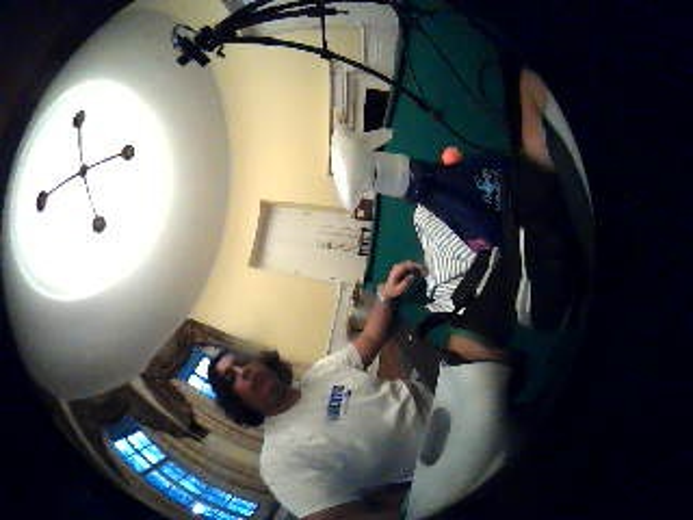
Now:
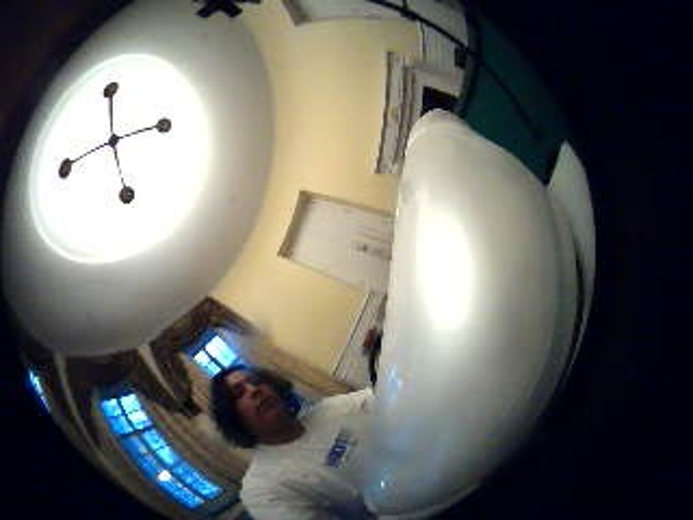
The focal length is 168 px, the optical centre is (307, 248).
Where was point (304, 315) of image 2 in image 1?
[284, 318]
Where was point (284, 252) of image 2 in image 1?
[253, 262]
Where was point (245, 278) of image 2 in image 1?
[221, 294]
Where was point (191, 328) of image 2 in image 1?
[178, 352]
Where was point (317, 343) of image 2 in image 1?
[302, 341]
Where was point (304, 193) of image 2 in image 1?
[264, 203]
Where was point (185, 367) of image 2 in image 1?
[180, 391]
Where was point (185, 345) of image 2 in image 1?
[176, 371]
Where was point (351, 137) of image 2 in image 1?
[303, 145]
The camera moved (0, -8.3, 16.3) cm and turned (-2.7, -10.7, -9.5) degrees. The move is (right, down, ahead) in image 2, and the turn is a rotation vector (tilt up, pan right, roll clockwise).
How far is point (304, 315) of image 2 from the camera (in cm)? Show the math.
Match in image 1: (284, 318)
Lens distortion: small
Without the rotation = (284, 318) rotated by (2.7, 10.7, 9.5) degrees = (305, 306)
Parallax in y = 306 - 315 = -9 px, too small to triangulate
Depth by eye ≈ 273.6 cm
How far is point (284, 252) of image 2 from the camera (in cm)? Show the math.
Match in image 1: (253, 262)
Lens distortion: small
Without the rotation = (253, 262) rotated by (2.7, 10.7, 9.5) degrees = (285, 247)
Parallax in y = 247 - 252 = -5 px, too small to triangulate
Depth by eye ≈ 355.2 cm
